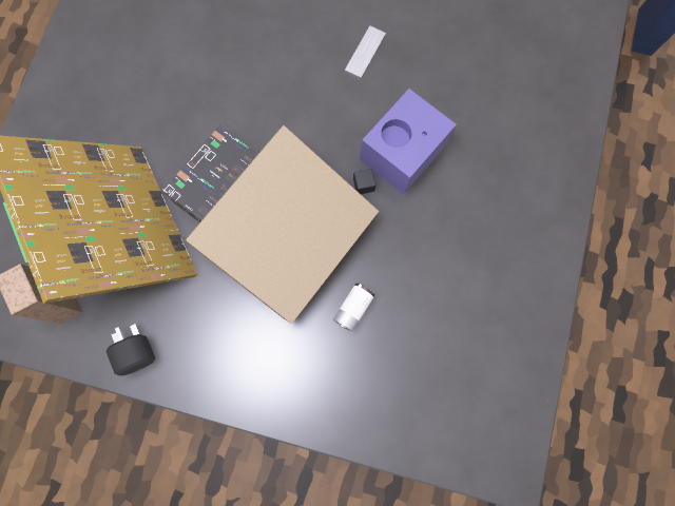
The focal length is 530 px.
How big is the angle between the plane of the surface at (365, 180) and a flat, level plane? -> About 1°
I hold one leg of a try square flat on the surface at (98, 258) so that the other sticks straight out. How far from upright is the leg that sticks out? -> About 52°
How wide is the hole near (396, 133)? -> About 0.035 meters
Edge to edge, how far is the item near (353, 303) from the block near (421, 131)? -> About 0.126 meters
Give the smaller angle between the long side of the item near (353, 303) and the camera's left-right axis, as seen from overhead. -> About 58°
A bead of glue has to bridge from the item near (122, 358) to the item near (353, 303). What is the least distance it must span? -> About 0.202 meters
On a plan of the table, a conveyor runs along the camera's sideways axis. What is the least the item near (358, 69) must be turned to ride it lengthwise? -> About 63°
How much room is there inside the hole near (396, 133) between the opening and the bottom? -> About 0.017 meters
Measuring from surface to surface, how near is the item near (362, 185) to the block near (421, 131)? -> About 0.007 meters
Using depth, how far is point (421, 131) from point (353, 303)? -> About 0.210 meters
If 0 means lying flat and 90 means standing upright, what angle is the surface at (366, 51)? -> About 0°
